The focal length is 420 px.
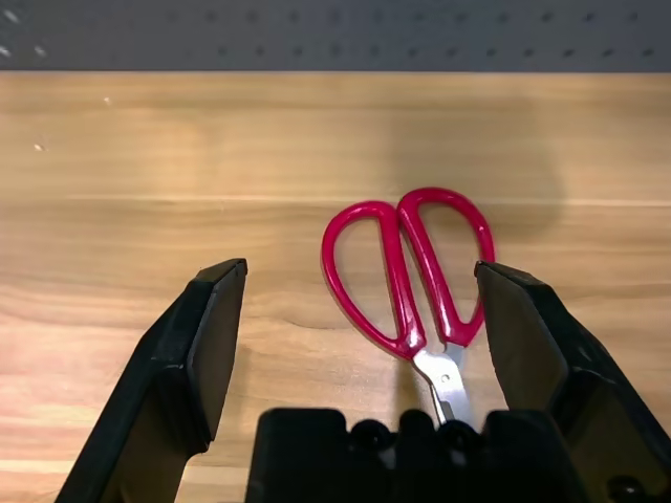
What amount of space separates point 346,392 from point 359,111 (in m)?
0.170

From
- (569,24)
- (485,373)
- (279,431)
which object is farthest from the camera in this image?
(569,24)

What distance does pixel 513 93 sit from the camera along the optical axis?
0.262 m

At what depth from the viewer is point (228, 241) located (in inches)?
8.93

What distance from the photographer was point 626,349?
19.4 cm

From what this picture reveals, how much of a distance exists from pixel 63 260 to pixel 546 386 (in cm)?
23.9

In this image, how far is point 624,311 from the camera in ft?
0.662

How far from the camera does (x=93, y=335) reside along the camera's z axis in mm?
206

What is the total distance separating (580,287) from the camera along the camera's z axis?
208 millimetres

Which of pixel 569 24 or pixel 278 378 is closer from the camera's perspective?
pixel 278 378

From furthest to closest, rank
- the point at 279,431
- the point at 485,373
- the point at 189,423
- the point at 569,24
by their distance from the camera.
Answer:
1. the point at 569,24
2. the point at 485,373
3. the point at 189,423
4. the point at 279,431

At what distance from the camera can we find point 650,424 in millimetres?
63

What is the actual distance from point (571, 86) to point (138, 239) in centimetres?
28.1

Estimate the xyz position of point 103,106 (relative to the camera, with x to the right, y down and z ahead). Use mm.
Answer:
(-150, -95, 269)

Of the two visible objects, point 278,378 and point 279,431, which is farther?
point 278,378

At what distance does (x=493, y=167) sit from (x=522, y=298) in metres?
0.168

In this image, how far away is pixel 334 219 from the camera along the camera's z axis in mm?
225

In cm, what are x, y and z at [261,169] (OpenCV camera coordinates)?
(-4.3, -4.9, 24.6)

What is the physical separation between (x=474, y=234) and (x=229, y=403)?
0.152m

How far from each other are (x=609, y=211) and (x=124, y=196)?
0.275 m

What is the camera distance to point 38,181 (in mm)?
246

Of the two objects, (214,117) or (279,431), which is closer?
(279,431)

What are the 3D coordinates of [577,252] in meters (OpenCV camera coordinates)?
(0.129, 0.000, 0.216)
